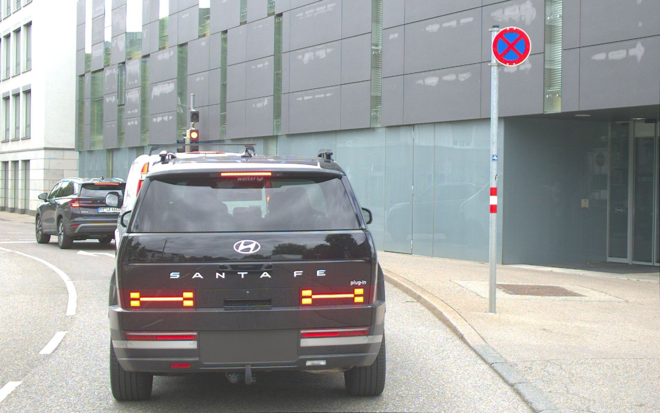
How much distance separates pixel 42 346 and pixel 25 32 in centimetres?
5526

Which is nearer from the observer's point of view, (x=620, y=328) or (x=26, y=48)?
(x=620, y=328)

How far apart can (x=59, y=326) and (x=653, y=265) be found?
528 inches

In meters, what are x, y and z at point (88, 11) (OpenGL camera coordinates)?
(-11.59, 9.18, -57.08)

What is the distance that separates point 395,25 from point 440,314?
44.9 ft

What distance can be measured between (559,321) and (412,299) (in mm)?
3036

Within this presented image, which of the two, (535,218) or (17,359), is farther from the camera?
(535,218)

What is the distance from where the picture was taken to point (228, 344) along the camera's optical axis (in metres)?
7.37

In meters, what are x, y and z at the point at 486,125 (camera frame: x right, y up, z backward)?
(3.09, 1.48, -22.95)

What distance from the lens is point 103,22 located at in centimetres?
4835

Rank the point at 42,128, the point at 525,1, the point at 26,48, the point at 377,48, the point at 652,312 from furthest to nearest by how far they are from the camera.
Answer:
the point at 26,48 → the point at 42,128 → the point at 377,48 → the point at 525,1 → the point at 652,312

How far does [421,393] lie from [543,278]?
1012 cm

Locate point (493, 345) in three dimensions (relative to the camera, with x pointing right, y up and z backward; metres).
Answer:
(1.52, -1.30, -10.77)

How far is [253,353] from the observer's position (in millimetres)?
7531

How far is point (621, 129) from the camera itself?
76.2ft

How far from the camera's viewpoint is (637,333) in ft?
38.1

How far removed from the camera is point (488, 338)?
11.1 metres

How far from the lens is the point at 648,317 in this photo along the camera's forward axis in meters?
13.0

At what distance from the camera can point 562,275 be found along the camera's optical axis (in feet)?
63.7

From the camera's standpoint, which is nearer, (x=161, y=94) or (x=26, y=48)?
(x=161, y=94)

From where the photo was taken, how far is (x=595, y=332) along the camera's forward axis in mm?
11608

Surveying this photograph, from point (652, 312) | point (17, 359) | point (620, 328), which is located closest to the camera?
point (17, 359)

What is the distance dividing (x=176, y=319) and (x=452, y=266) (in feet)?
44.1
